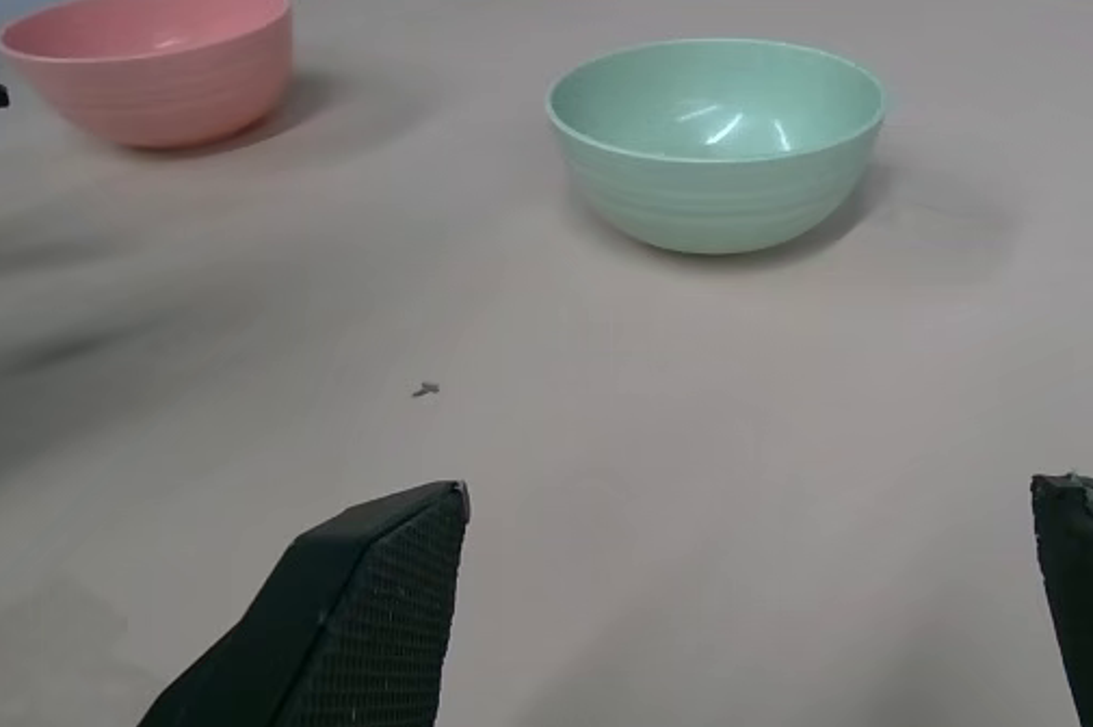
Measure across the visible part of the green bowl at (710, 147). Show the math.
True size ≈ 11.1 cm
Edge pixels: (561, 147), (873, 147)
Size in pixels = 873 - 561 = 312 px
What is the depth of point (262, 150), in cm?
42.8
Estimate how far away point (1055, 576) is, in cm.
9.5
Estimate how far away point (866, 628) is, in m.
0.20
